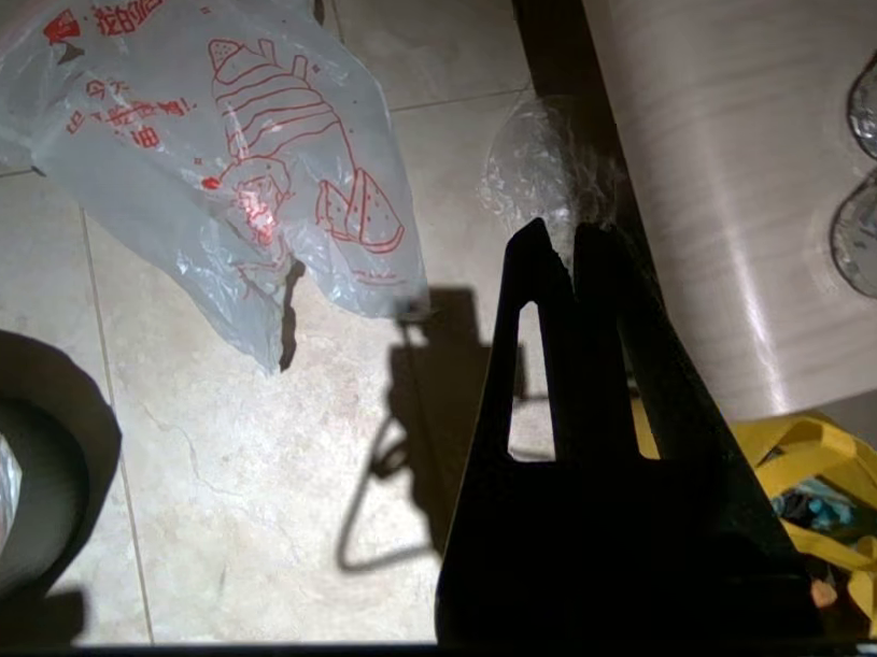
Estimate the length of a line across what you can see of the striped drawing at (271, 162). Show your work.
Actual size ≈ 12.9 cm
Edge pixels: (226, 189), (342, 122)
Apparent size = √((342 - 226)² + (189 - 122)²) = 134 px
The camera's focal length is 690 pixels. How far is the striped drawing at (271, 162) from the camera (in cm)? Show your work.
Distance = focal length · actual size / apparent size = 690 · 12.9 / 134 = 66.4 cm
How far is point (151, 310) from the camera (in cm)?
72.4
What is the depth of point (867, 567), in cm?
54.7
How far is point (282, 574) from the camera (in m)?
0.700
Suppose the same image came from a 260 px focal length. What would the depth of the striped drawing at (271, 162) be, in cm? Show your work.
Distance = focal length · actual size / apparent size = 260 · 12.9 / 134 = 25.0 cm
